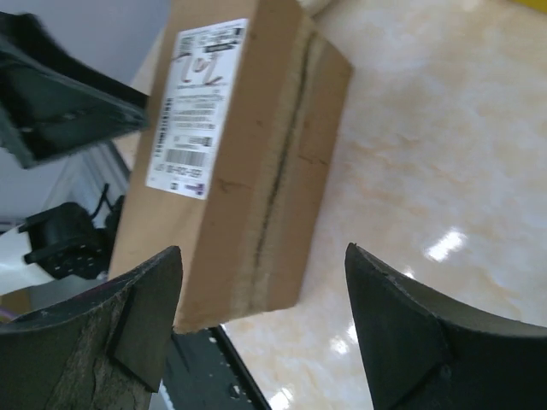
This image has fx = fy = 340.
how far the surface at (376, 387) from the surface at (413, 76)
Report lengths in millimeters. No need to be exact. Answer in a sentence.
The estimated distance from the surface at (413, 76) to the surface at (376, 387) is 305 millimetres.

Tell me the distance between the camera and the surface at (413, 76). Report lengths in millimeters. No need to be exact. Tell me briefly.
The surface at (413, 76) is at a depth of 324 millimetres.

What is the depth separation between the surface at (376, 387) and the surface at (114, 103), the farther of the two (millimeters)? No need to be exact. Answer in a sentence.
The depth of the surface at (114, 103) minus the depth of the surface at (376, 387) comes out to 124 millimetres.

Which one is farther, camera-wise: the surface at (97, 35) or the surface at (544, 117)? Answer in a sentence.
Between the surface at (97, 35) and the surface at (544, 117), the object deeper in the scene is the surface at (97, 35).

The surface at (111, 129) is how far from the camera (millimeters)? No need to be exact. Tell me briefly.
The surface at (111, 129) is at a depth of 238 millimetres.

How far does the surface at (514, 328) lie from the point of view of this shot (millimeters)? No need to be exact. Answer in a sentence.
In this image, the depth of the surface at (514, 328) is roughly 65 millimetres.

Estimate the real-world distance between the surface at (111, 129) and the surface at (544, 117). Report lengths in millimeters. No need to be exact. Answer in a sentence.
The distance of the surface at (111, 129) from the surface at (544, 117) is about 333 millimetres.

